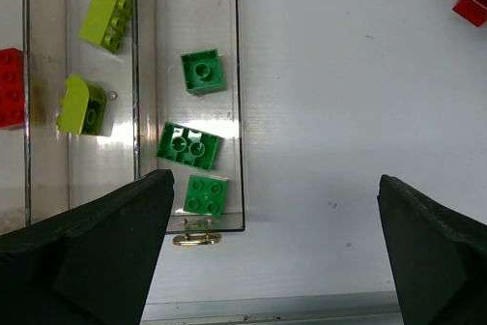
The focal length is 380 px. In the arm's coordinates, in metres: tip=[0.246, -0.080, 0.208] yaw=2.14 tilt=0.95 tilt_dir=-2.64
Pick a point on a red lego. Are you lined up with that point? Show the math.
Red lego: at (2, 65)
Spot straight below the gripper: (263, 172)
Error right in the picture: about -0.218 m
Error up in the picture: about 0.088 m
Picture right, in the arm's axes = (cos(yaw), sin(yaw)) = (cos(2.14), sin(2.14)) = (-0.539, 0.842)
Picture up, in the arm's axes = (-sin(yaw), cos(yaw)) = (-0.842, -0.539)
Move = error right * picture right + error up * picture up = -0.218 * (-0.539, 0.842) + 0.088 * (-0.842, -0.539) = (0.043, -0.231) m
New position = tip + move = (0.246, -0.080) + (0.043, -0.231) = (0.289, -0.311) m
Distance to move = sqrt(0.043^2 + (-0.231)^2) = 0.235 m
Lined up (within 0.02 m)? 0.235 >= 0.02, so no
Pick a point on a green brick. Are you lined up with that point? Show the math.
Green brick: at (185, 145)
Spot straight below the gripper: (263, 172)
Error right in the picture: about -0.067 m
Error up in the picture: about 0.023 m
Picture right, in the arm's axes = (cos(yaw), sin(yaw)) = (cos(2.14), sin(2.14)) = (-0.539, 0.842)
Picture up, in the arm's axes = (-sin(yaw), cos(yaw)) = (-0.842, -0.539)
Move = error right * picture right + error up * picture up = -0.067 * (-0.539, 0.842) + 0.023 * (-0.842, -0.539) = (0.017, -0.069) m
New position = tip + move = (0.246, -0.080) + (0.017, -0.069) = (0.263, -0.149) m
Distance to move = sqrt(0.017^2 + (-0.069)^2) = 0.071 m
Lined up (within 0.02 m)? 0.071 >= 0.02, so no
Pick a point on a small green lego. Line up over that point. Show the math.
Small green lego: at (105, 24)
Spot straight below the gripper: (263, 172)
Error right in the picture: about -0.131 m
Error up in the picture: about 0.120 m
Picture right, in the arm's axes = (cos(yaw), sin(yaw)) = (cos(2.14), sin(2.14)) = (-0.539, 0.842)
Picture up, in the arm's axes = (-sin(yaw), cos(yaw)) = (-0.842, -0.539)
Move = error right * picture right + error up * picture up = -0.131 * (-0.539, 0.842) + 0.120 * (-0.842, -0.539) = (-0.030, -0.175) m
New position = tip + move = (0.246, -0.080) + (-0.030, -0.175) = (0.216, -0.255) m
Distance to move = sqrt((-0.030)^2 + (-0.175)^2) = 0.178 m
Lined up before the move (within 0.02 m)? 0.178 >= 0.02, so no
